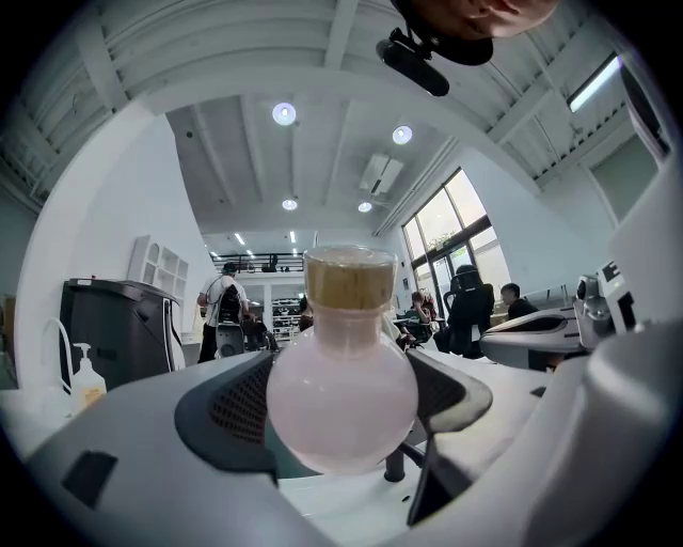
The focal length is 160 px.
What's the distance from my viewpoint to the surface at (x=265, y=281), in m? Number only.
5.662
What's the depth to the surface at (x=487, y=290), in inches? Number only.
49.2
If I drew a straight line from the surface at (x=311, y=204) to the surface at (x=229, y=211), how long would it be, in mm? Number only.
3447
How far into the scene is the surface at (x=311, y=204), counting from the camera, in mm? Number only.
6660
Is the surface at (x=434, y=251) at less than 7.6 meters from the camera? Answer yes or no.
yes
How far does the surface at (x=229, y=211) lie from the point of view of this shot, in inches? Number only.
221.5
